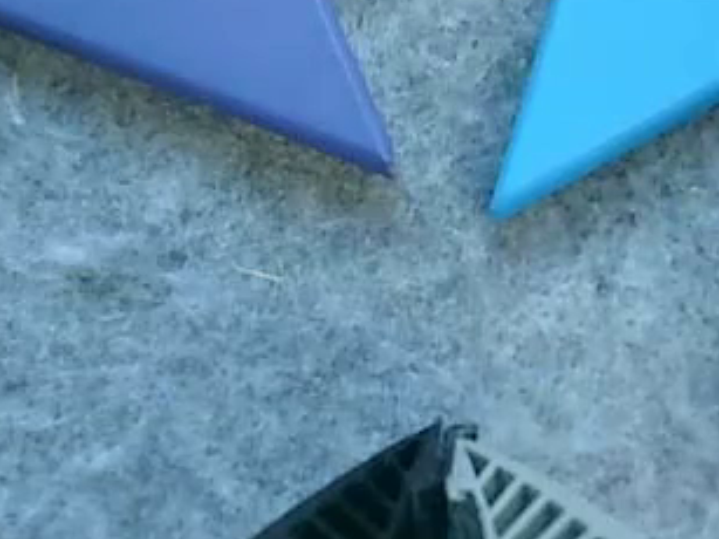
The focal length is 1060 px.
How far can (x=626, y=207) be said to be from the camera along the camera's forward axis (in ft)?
0.429

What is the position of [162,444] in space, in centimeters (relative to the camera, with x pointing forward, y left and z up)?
(13.9, 2.5, -2.2)

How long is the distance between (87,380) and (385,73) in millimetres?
55

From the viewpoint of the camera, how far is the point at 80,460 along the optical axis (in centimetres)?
14.0

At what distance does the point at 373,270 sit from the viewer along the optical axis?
13.6cm

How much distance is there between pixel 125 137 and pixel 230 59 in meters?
0.020

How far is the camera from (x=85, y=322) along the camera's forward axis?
14.2cm

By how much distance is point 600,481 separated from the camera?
0.128 meters

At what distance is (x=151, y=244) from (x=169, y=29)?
2.7 centimetres

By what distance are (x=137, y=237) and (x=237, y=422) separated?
27 mm

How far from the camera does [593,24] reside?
0.124 metres

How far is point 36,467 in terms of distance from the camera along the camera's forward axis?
0.141 m

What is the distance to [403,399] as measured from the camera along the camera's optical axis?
13.4 cm

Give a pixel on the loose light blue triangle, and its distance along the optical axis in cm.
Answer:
(647,55), 12.3 cm

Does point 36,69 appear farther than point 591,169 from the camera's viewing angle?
Yes

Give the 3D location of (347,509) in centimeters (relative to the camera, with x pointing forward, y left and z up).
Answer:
(11.0, 0.1, -2.5)
